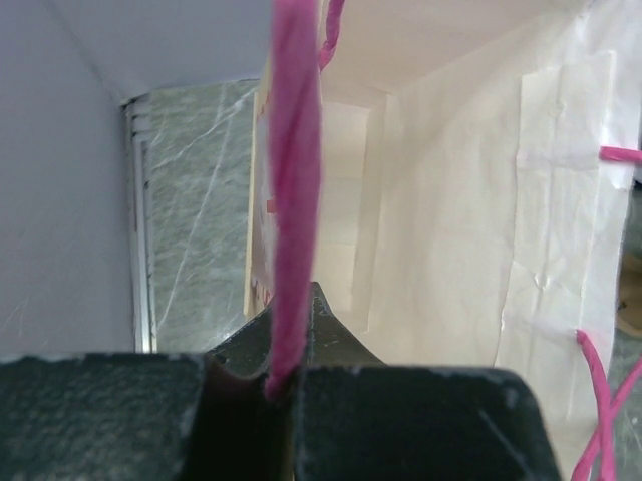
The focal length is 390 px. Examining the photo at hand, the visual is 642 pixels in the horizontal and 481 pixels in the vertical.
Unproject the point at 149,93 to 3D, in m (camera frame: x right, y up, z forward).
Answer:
(-0.264, 0.232, 0.606)

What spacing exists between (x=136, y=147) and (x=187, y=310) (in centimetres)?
26.9

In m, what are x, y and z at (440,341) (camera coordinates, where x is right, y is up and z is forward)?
(0.084, -0.068, 0.272)

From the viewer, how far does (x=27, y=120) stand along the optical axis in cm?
36.2

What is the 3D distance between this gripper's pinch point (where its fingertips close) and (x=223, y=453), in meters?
0.106

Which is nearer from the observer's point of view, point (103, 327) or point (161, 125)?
point (103, 327)

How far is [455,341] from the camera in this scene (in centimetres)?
25.9

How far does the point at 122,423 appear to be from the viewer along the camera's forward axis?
3.1cm

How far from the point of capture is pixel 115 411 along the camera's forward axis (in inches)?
1.23

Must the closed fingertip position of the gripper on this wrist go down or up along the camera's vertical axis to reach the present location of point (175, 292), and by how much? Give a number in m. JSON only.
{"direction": "down", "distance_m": 0.047}

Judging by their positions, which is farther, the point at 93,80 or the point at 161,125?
the point at 161,125

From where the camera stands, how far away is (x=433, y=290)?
28.7 centimetres

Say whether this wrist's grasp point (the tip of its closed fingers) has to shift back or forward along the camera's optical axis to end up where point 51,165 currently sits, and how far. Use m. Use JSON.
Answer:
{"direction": "forward", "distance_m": 0.242}

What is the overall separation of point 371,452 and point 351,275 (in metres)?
0.351

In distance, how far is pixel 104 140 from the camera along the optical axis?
532 mm

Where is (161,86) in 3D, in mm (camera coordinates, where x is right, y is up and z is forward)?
(-247, 243, 606)

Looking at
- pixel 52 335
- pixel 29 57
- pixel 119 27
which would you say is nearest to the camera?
pixel 52 335

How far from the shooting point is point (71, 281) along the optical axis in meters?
0.397

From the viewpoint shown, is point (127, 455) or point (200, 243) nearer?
point (127, 455)

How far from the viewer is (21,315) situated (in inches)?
12.37

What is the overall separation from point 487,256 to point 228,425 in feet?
0.752

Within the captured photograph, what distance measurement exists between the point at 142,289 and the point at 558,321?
50.2 centimetres

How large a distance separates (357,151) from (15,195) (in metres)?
0.301

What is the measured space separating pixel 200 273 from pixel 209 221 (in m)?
0.073

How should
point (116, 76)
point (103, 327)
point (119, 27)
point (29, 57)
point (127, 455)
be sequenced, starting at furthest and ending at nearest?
point (116, 76) → point (119, 27) → point (103, 327) → point (29, 57) → point (127, 455)

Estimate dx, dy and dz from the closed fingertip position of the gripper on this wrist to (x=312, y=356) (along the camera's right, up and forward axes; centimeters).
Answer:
(0.4, -0.5, -7.1)

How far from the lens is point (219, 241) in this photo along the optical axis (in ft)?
1.771
